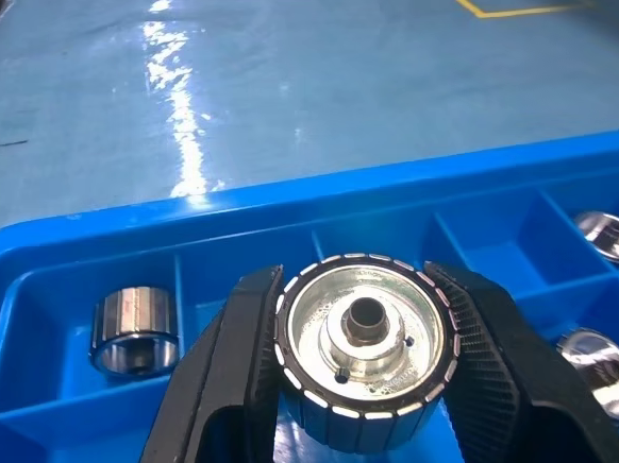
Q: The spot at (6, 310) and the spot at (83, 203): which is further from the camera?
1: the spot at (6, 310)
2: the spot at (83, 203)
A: 2
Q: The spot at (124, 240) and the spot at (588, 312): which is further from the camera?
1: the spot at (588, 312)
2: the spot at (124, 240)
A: 1
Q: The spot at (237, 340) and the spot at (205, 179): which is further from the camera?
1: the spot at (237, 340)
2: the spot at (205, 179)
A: 2
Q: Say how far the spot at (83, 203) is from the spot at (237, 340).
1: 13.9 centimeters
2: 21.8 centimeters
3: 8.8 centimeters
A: 2
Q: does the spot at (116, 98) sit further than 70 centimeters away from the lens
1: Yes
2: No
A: 2
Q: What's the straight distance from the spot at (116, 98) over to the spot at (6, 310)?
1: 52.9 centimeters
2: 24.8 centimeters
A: 2
